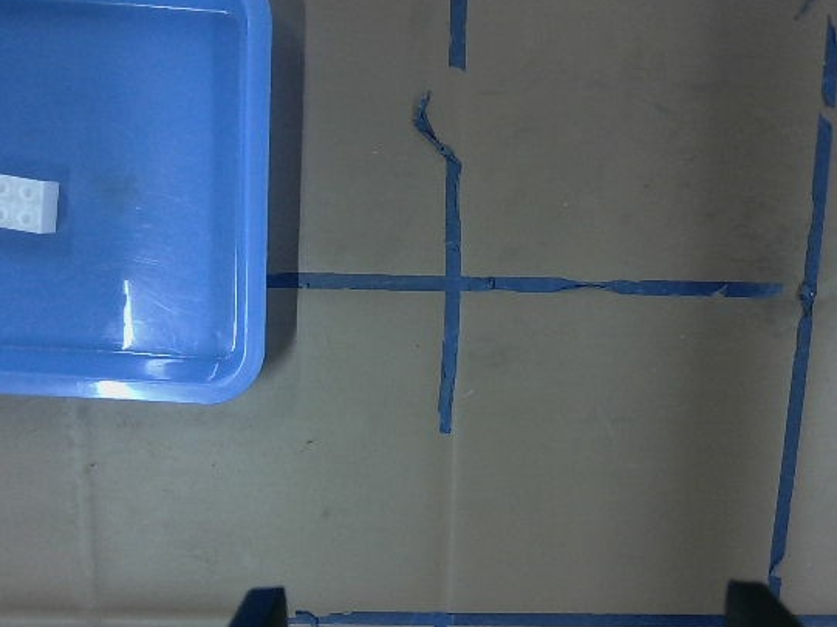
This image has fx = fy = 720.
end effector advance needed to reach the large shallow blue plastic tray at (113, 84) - 30.1 centimeters
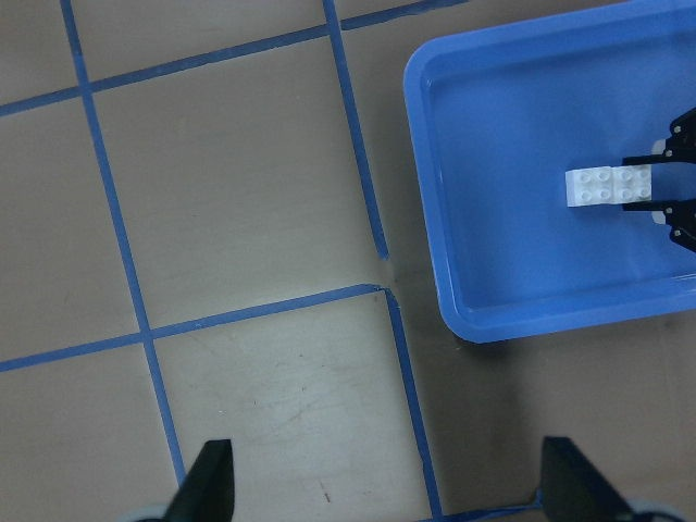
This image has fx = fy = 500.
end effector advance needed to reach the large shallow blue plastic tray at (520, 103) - 31.2 centimeters
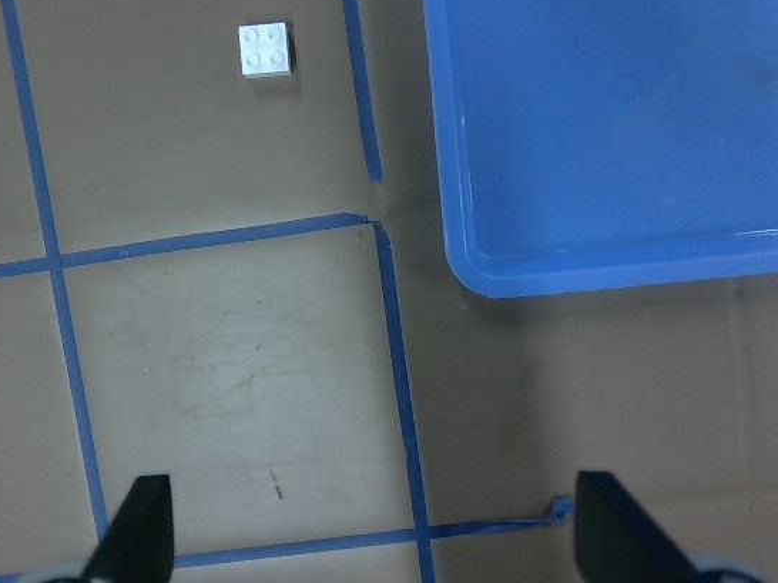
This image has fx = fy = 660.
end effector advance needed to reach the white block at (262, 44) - 31.1 centimeters
